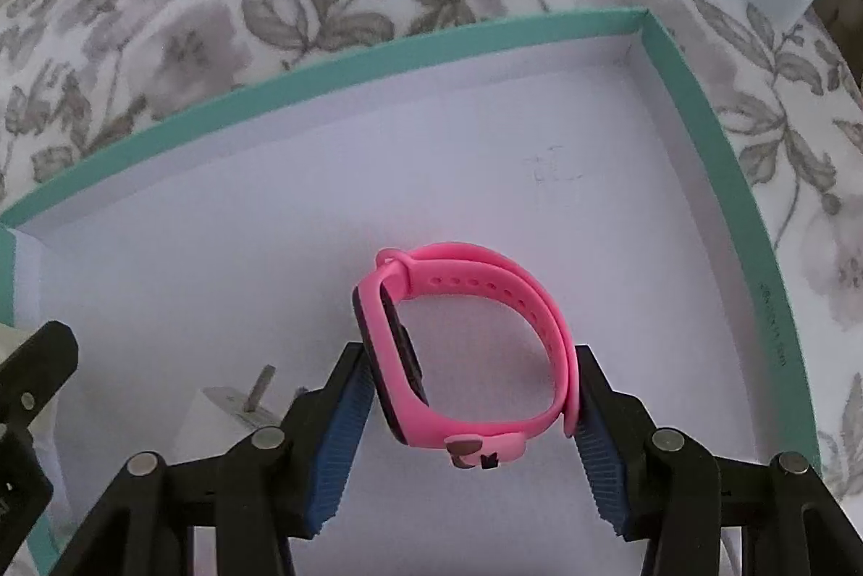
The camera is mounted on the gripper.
Query: The pink watch width (cm)?
Result: Approximately 4.8cm.
Query: Depth to the pink watch, please. Give it in cm.
Result: About 11.9cm from the camera.
